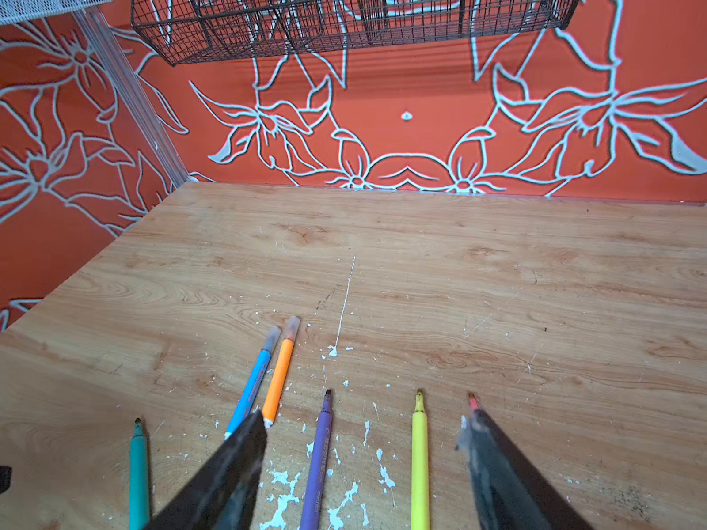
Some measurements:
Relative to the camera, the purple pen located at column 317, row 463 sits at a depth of 11.6 inches.
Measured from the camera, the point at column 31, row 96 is 21.6 inches away.
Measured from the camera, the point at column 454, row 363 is 13.9 inches away.
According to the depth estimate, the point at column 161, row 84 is 26.4 inches from the camera.
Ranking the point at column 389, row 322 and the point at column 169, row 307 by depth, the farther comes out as the point at column 169, row 307.
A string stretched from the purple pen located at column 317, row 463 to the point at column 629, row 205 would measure 23.8 inches.
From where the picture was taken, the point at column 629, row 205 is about 19.0 inches away.
